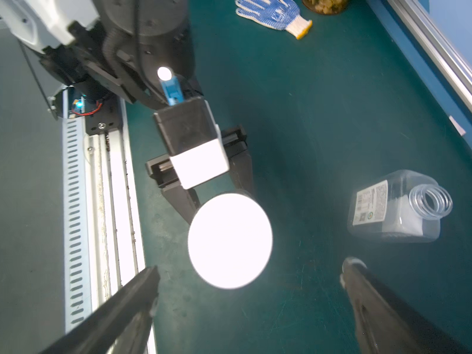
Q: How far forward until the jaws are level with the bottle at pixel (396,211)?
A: About 5.9 in.
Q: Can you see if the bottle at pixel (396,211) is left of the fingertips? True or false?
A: False.
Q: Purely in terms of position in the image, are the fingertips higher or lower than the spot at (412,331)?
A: Higher.
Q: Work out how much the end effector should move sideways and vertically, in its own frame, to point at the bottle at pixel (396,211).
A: 7.5 in to the right, 3.2 in down.
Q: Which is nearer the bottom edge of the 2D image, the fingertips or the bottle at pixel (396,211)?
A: The fingertips.
